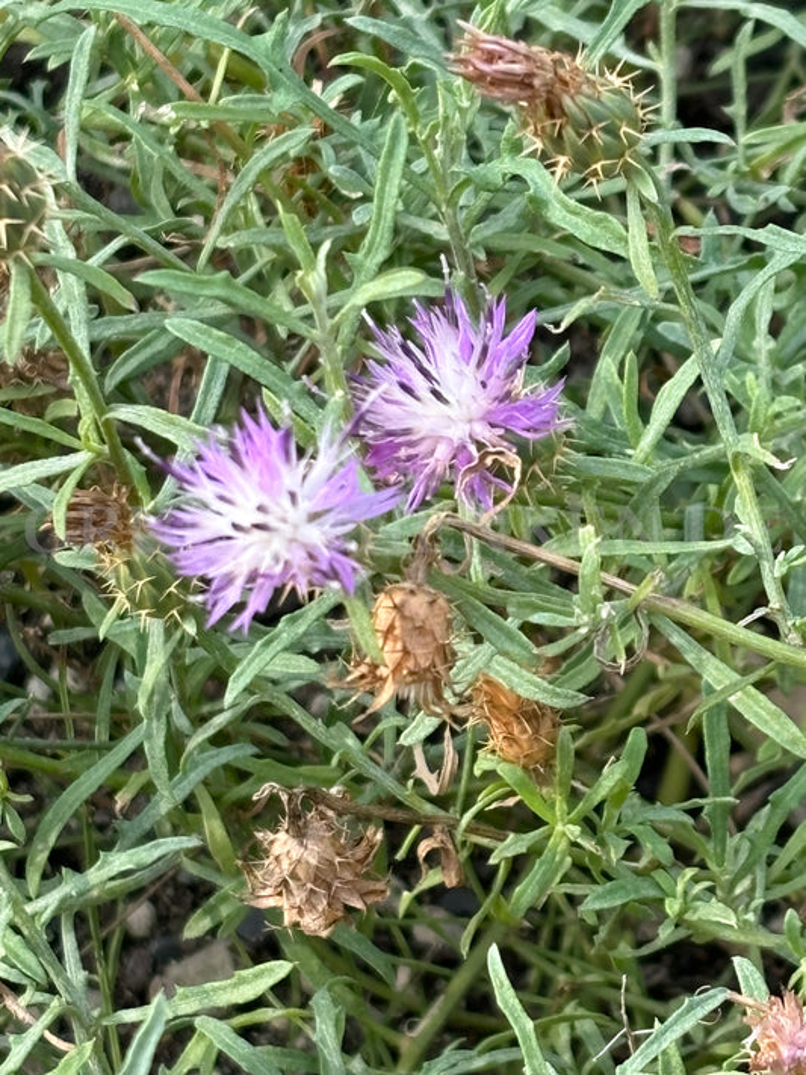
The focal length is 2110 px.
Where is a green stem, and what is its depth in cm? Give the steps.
Location: (722, 412)
Opposite edges: (658, 189), (794, 643)
Size in pixels = √((794 − 658)² + (643 − 189)²) = 474 px
Actual size ≈ 5.9 cm
Depth = focal length × actual size / size in pixels = 2110 × 5.9 / 474 = 26.3 cm
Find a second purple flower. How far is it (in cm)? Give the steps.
Location: (451, 399)
Opposite edges: (384, 480), (533, 312)
Size in pixels = √((533 − 384)² + (480 − 312)²) = 225 px
Actual size ≈ 2.7 cm
Depth = focal length × actual size / size in pixels = 2110 × 2.7 / 225 = 25.3 cm
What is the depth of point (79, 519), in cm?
25.6
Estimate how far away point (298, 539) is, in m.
0.221
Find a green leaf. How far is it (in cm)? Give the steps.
Location: (213, 994)
Opposite edges: (105, 1024), (292, 969)
Size in pixels = √((292 − 105)² + (1024 − 969)²) = 195 px
Actual size ≈ 2.6 cm
Depth = focal length × actual size / size in pixels = 2110 × 2.6 / 195 = 28.1 cm
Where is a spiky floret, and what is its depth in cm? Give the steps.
Location: (558, 103)
Opposite edges: (461, 40), (638, 156)
Size in pixels = √((638 − 461)² + (156 − 40)²) = 212 px
Actual size ≈ 2.5 cm
Depth = focal length × actual size / size in pixels = 2110 × 2.5 / 212 = 24.9 cm
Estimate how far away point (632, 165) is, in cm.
25.1
